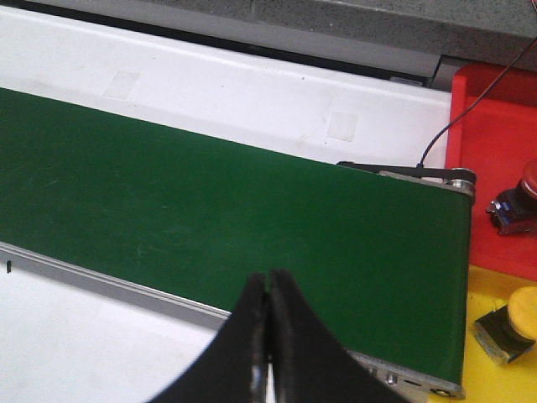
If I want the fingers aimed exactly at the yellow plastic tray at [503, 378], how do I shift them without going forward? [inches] 7.2 inches right, then 7.0 inches down.
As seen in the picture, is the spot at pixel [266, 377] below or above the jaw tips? Below.
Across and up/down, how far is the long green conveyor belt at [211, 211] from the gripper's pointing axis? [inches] 1.8 inches left, then 2.4 inches down.
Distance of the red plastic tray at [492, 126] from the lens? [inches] Roughly 18.0 inches.
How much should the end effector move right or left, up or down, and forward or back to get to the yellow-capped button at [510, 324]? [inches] 6.6 inches right, then 4.6 inches down, then 5.4 inches forward.
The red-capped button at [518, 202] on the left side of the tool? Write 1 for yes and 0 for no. 0
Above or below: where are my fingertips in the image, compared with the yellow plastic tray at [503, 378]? Above.
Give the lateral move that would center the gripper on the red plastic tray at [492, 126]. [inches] 9.8 inches right.
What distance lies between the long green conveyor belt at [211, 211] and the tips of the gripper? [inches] Roughly 8.9 inches.
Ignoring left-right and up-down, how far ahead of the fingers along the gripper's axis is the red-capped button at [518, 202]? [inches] Roughly 9.1 inches.
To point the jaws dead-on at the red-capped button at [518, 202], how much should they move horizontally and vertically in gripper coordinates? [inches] 8.5 inches right, then 2.5 inches down.
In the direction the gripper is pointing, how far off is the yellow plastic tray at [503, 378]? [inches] Roughly 5.9 inches.
